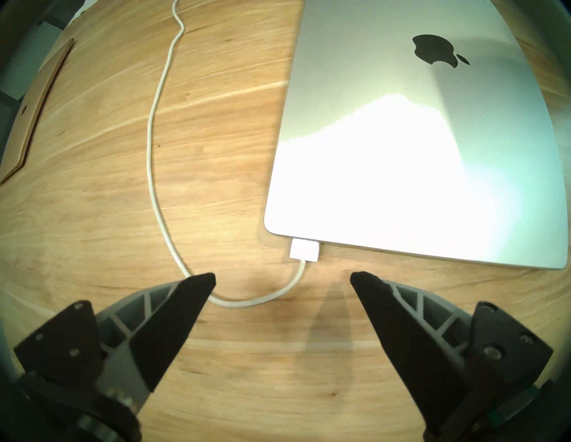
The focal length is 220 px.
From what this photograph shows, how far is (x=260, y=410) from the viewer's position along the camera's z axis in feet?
0.432

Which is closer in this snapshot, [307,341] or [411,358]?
[411,358]

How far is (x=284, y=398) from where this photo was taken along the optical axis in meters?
0.131

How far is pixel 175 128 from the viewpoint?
0.182 meters

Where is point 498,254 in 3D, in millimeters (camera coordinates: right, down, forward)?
(132, 22, 111)

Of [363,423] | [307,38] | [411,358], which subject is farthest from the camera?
[307,38]

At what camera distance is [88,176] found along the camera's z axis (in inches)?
7.71

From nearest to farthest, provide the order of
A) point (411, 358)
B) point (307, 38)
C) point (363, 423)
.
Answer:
1. point (411, 358)
2. point (363, 423)
3. point (307, 38)

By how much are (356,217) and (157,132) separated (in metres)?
0.187

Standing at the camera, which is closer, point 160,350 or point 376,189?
point 160,350

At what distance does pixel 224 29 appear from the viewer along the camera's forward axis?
0.642 feet

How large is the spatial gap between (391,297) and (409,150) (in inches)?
3.77

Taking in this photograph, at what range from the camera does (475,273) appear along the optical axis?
0.400 ft

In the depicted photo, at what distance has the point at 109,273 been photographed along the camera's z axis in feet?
0.562

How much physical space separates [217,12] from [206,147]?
18.1 cm

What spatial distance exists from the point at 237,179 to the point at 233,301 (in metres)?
0.089

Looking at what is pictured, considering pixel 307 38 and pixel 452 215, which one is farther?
pixel 307 38

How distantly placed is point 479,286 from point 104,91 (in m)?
0.414

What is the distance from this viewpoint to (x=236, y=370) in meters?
0.139

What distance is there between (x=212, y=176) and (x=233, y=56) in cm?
12.0

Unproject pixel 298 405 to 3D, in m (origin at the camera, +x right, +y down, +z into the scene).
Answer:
(0.010, 0.124, 0.128)

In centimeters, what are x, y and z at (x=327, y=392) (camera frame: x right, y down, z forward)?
(2.8, 11.3, 12.7)

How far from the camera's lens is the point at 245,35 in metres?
0.188
